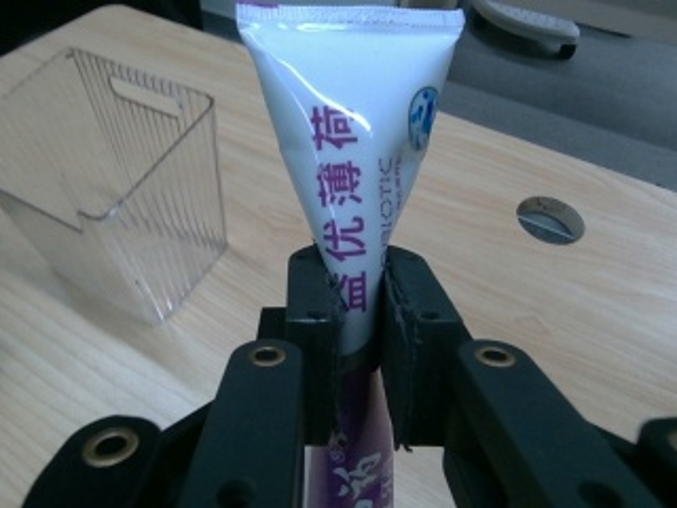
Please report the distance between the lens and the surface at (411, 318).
0.079 meters.

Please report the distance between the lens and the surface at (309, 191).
0.083 meters.

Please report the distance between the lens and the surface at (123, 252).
0.218 meters.

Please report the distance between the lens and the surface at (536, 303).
0.310 meters.

